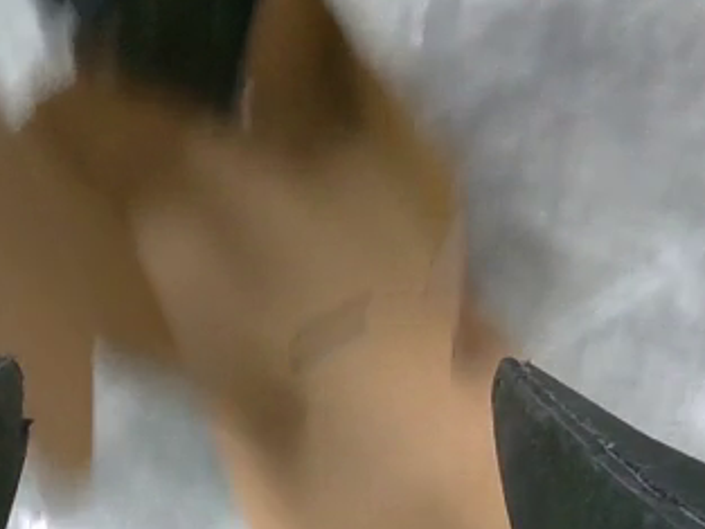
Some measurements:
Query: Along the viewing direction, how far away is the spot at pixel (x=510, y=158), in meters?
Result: 0.311 m.
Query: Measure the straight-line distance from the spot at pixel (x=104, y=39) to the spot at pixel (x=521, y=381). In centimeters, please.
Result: 20.1 cm.
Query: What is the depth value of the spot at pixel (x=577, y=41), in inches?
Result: 12.9 in.
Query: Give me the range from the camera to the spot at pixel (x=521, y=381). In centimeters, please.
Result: 13.6 cm.
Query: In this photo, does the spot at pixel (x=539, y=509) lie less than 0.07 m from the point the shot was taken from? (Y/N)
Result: N.
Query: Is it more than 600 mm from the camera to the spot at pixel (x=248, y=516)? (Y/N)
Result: N.
